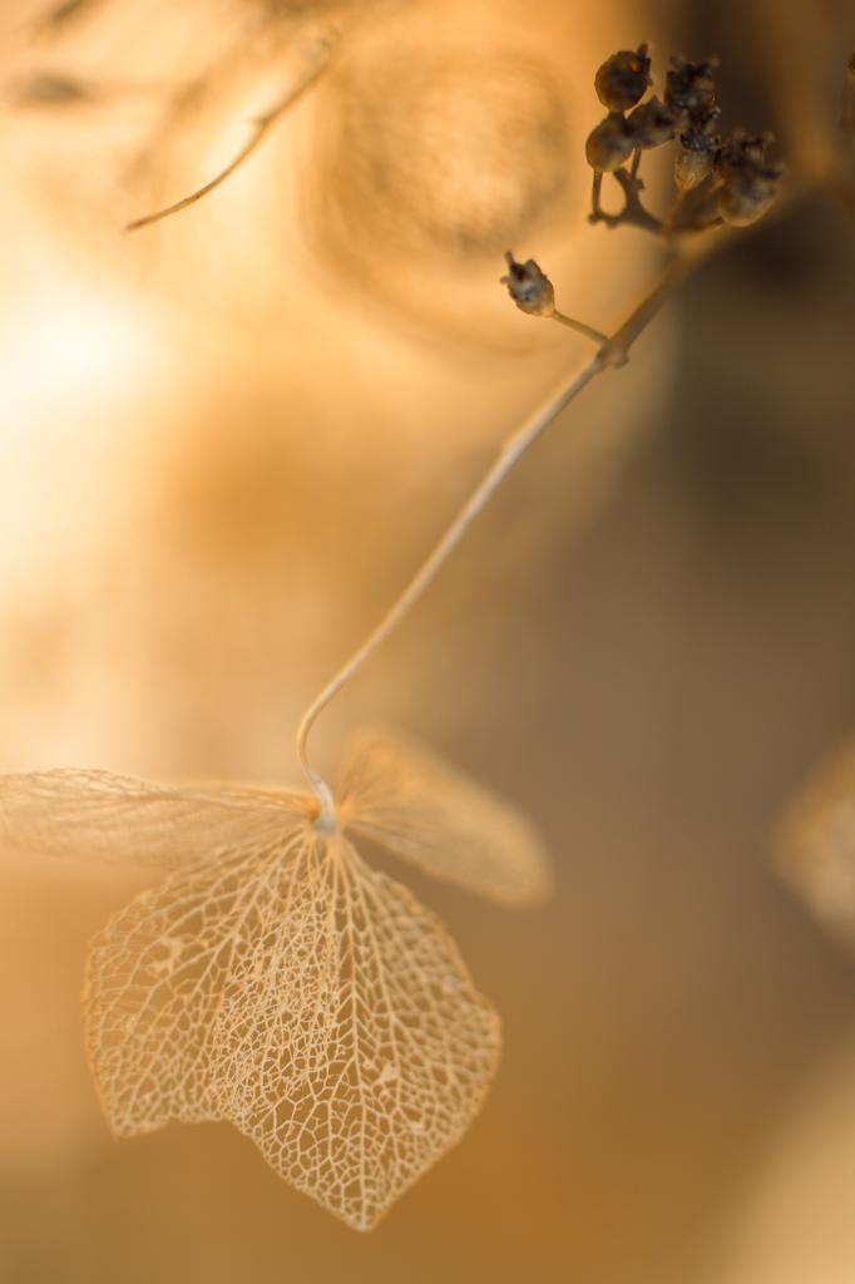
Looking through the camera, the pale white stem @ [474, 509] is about 1.5 inches away.
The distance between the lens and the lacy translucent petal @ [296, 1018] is 1.5 inches.
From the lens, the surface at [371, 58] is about 1.9 inches away.
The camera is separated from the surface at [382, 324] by 2.2 inches.
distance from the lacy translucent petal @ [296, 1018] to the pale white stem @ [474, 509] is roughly 0.8 inches
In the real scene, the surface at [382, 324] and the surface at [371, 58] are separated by 0.5 inches, point to point.
